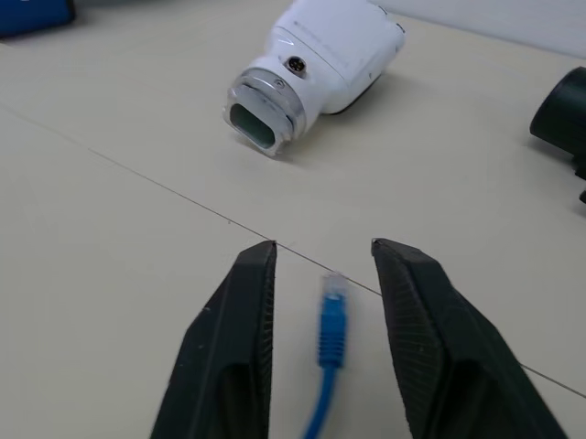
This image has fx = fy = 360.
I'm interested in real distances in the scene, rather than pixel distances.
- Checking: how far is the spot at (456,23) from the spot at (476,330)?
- Straight-line distance, the spot at (456,23) to the spot at (476,330): 41.3 cm.
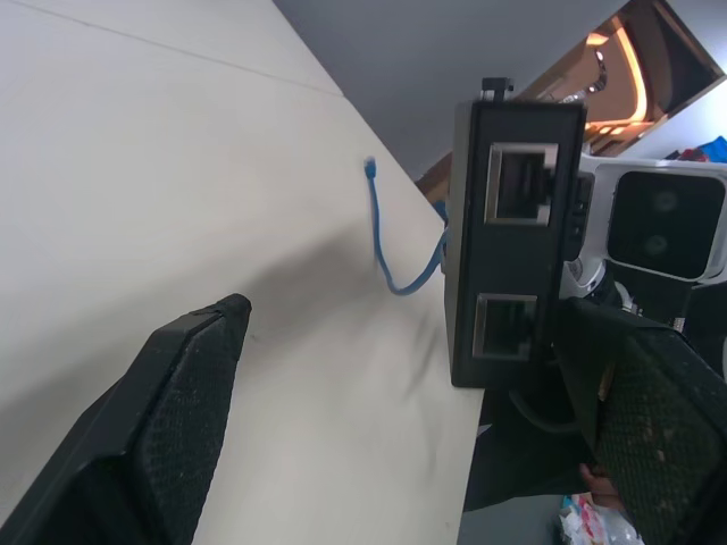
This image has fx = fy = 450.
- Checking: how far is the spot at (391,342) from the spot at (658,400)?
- Straight-line distance, the spot at (391,342) to the spot at (658,400): 26.3 cm.
